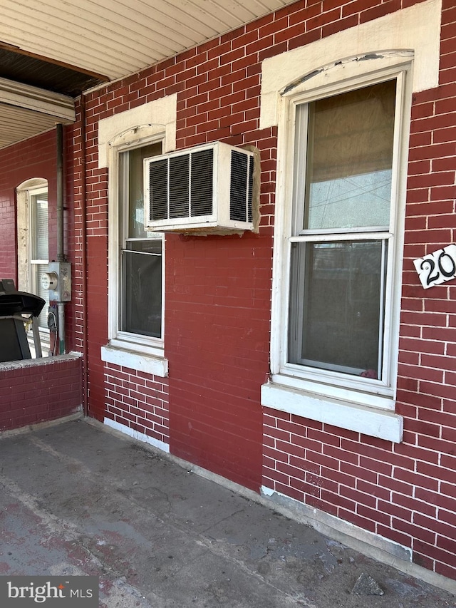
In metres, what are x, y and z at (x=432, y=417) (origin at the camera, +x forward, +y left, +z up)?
(2.50, -1.17, -0.65)

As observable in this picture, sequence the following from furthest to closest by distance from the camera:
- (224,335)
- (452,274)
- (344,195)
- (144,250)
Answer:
1. (144,250)
2. (224,335)
3. (344,195)
4. (452,274)

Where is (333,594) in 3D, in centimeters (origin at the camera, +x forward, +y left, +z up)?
(241, -58, -160)

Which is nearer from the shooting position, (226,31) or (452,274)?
(452,274)

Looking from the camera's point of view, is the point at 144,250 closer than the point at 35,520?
No

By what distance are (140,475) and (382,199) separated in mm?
2929

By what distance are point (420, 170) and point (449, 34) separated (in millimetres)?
717

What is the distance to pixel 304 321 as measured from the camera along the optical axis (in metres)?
3.23

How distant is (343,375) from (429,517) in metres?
0.95

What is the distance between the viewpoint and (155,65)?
13.4 feet

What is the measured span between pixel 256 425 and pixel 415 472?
1191mm

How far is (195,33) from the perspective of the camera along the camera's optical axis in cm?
351

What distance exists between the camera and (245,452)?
11.4 feet

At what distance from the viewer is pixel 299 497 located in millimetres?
3146

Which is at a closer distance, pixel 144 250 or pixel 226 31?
pixel 226 31

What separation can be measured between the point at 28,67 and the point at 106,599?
186 inches

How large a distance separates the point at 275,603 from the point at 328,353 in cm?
154

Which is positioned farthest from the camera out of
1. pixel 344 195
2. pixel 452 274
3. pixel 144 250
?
pixel 144 250

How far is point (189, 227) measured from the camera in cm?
326

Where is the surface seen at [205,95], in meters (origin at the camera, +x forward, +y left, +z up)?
(3.64, 0.19, 1.74)

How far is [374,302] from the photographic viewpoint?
2.86 metres

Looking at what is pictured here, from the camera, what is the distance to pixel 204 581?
2.50 m

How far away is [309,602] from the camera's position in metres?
2.35
